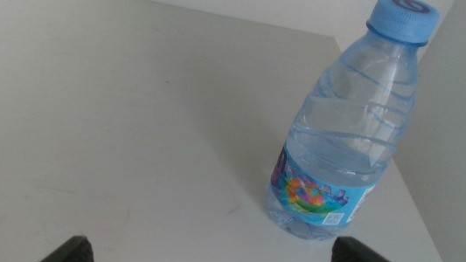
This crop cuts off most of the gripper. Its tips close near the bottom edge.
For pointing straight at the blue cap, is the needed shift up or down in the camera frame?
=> Up
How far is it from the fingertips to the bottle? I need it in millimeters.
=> About 148 mm
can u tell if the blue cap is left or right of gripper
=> Right
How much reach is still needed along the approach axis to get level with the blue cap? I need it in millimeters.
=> About 107 mm
